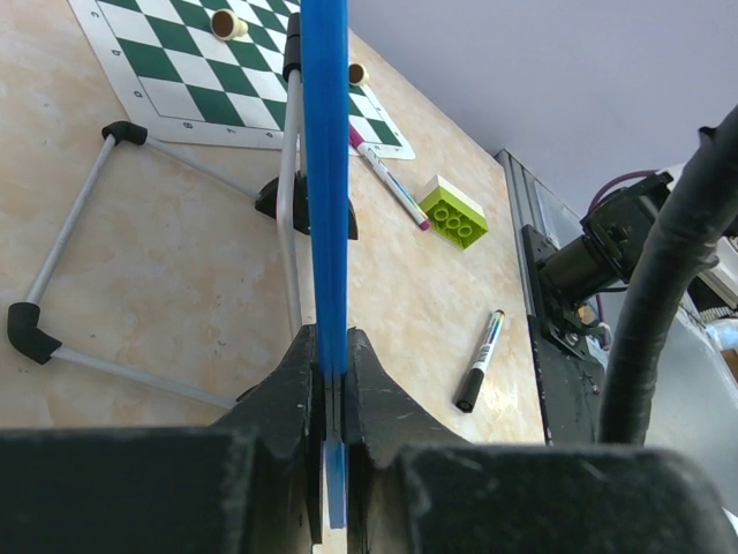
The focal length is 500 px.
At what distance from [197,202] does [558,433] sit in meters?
0.33

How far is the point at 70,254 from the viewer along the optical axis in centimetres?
21.7

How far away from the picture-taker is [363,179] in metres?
0.45

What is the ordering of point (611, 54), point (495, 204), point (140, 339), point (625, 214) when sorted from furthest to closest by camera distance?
1. point (611, 54)
2. point (495, 204)
3. point (625, 214)
4. point (140, 339)

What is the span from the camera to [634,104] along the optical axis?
2.469 feet

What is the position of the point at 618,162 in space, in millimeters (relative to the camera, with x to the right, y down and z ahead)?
(392, -181, 812)

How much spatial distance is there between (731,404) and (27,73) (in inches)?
39.61

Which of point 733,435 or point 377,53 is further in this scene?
point 733,435

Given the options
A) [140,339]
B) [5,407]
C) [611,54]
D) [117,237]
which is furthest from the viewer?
[611,54]

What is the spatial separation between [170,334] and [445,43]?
646 mm

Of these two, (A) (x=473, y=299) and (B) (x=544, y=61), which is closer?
(A) (x=473, y=299)

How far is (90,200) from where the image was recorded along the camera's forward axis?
0.786 ft

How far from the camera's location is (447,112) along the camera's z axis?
787mm

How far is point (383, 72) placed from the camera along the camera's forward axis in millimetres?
651

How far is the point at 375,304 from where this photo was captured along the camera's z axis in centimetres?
35.1

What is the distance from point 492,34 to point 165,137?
56.6cm

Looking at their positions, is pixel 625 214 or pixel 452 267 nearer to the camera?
pixel 452 267

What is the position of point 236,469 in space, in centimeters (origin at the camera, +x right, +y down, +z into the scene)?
(-1.0, 1.5, 3.7)

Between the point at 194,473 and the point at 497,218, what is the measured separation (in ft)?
2.01

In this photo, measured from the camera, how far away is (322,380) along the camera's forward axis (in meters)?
0.11

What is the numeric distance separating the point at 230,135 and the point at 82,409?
0.22 meters

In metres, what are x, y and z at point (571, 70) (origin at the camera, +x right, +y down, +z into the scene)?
(0.289, -0.295, 0.732)

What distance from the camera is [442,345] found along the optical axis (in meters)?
0.38
